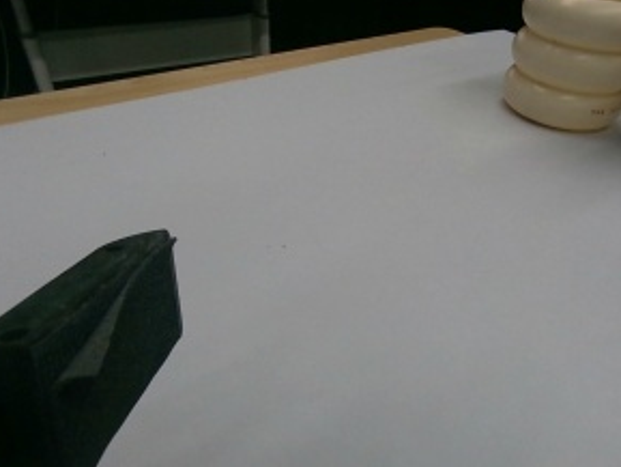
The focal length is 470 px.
Q: If you measured from the camera, how much farther would the spot at pixel (192, 16) be than the cup seen at (579, 54) in metres?
A: 1.308
Q: For this photo, is the spot at pixel (132, 37) or the spot at pixel (503, 54) closer to the camera?
A: spot at pixel (503, 54)
Q: Tell me the distance between the camera and the spot at pixel (587, 115). [metres]
A: 0.345
Q: Farther one, the spot at pixel (74, 104) or the spot at pixel (65, 162)?
A: spot at pixel (74, 104)
Q: Could you estimate how far the spot at pixel (559, 184) is from the camera in metres?
A: 0.304
